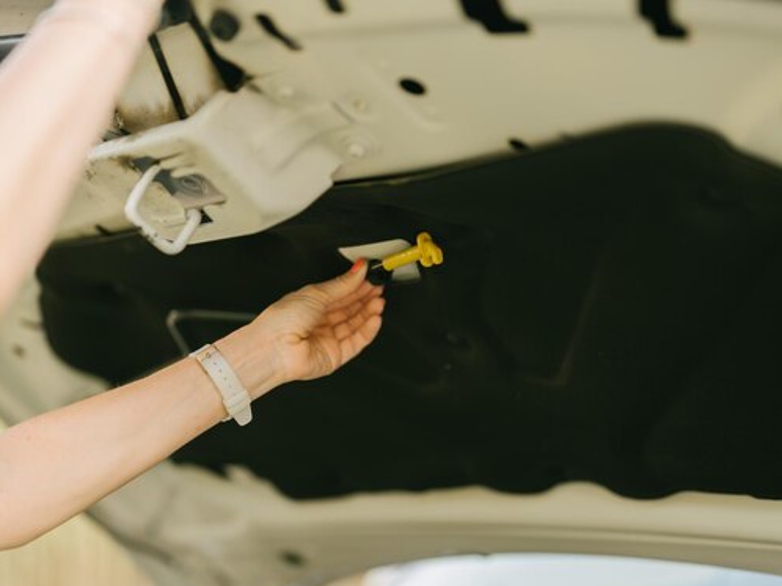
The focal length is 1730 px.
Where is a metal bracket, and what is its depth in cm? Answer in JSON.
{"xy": [236, 165], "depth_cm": 120.6}
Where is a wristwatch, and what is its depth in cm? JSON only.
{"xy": [225, 384], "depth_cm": 133.3}
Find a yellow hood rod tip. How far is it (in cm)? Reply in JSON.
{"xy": [404, 258], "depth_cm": 132.9}
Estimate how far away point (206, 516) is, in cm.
178.2
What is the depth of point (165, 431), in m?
1.312
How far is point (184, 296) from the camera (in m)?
1.487
